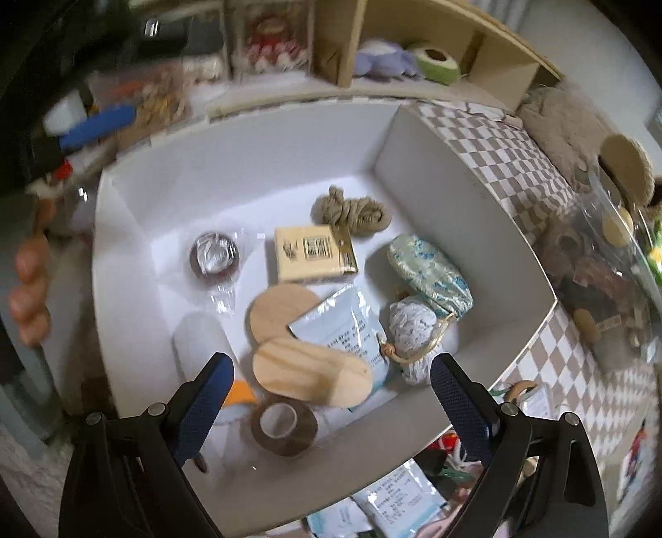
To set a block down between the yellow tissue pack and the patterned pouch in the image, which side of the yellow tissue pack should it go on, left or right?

Right

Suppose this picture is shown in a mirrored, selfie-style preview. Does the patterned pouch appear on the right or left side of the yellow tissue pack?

Left

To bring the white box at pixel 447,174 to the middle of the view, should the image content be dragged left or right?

Left

